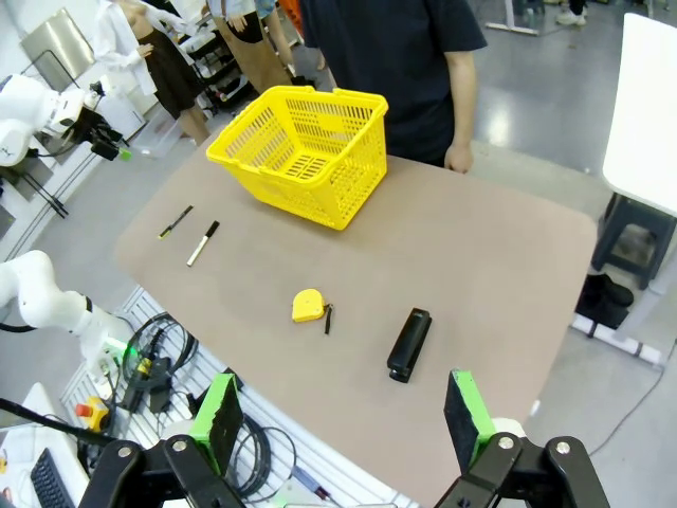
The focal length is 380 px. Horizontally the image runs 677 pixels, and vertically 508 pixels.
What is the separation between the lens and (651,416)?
1.037 meters

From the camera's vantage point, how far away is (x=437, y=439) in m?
0.526

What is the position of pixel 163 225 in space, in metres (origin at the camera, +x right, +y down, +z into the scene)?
(-0.508, -0.109, 1.035)

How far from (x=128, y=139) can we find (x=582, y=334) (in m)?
4.591

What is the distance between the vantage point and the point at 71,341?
7.548ft

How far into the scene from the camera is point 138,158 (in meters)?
3.438

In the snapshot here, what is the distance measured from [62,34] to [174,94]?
102.67 inches

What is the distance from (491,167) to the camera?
6.480ft

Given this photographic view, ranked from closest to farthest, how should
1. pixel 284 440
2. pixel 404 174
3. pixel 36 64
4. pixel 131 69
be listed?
pixel 284 440, pixel 404 174, pixel 131 69, pixel 36 64

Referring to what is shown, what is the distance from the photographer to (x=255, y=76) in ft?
7.061

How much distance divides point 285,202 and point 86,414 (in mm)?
790

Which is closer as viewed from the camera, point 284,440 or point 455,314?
point 455,314

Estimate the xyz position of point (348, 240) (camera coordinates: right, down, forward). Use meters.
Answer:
(0.021, -0.047, 0.784)

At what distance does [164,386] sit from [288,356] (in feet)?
1.442

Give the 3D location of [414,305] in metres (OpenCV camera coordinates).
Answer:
(0.133, 0.073, 0.661)

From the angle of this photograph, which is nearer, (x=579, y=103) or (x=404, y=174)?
(x=404, y=174)

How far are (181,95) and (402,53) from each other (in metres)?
1.944

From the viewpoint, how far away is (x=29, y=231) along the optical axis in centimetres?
339.7

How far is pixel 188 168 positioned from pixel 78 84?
12.495 ft

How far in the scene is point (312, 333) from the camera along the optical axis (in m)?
0.694

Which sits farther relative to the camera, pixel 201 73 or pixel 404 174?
pixel 201 73

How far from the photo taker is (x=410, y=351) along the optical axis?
571mm

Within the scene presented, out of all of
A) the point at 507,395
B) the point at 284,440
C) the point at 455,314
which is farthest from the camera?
the point at 284,440
